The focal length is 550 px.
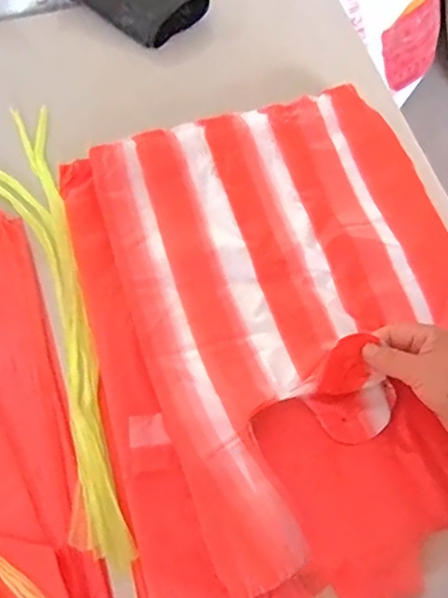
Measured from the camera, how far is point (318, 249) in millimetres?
569

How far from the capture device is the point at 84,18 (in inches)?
32.00

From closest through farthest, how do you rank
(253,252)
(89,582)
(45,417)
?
(89,582)
(45,417)
(253,252)

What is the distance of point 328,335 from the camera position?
0.504 m

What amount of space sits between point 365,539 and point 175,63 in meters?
0.634

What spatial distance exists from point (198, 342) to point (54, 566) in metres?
0.219

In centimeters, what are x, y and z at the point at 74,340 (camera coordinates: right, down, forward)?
(-14.0, 4.2, 53.6)

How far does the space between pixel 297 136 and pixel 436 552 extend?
44.7 centimetres

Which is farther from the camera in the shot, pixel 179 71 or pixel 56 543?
pixel 179 71

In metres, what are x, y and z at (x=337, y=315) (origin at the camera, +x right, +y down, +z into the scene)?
(0.110, 0.016, 0.519)

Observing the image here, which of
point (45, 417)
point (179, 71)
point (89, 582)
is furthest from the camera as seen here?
point (179, 71)

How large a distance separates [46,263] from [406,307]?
364mm

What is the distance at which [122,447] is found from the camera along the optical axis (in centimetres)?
46.5

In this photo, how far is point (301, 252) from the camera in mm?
556

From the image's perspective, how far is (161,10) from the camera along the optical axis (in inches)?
29.36

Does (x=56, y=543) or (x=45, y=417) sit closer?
(x=56, y=543)

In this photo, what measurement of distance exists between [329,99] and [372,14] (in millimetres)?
527

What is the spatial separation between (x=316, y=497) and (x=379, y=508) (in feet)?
0.176

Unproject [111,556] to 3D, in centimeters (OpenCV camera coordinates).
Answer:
(-9.2, 21.2, 43.9)

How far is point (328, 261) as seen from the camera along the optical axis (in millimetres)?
562

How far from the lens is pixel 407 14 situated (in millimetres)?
1074

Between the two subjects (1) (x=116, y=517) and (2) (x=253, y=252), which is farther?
(2) (x=253, y=252)

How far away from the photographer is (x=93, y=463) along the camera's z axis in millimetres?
476
